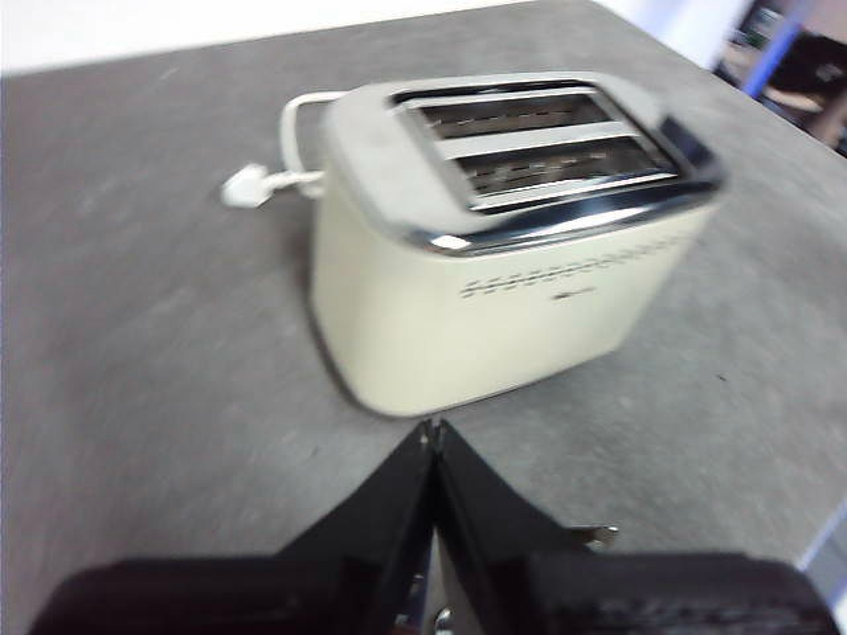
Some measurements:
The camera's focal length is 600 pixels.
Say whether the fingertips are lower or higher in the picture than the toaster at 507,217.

Lower.

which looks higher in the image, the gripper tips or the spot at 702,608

The gripper tips.

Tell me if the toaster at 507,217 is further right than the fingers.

Yes.

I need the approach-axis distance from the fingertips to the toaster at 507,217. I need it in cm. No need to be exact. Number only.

19

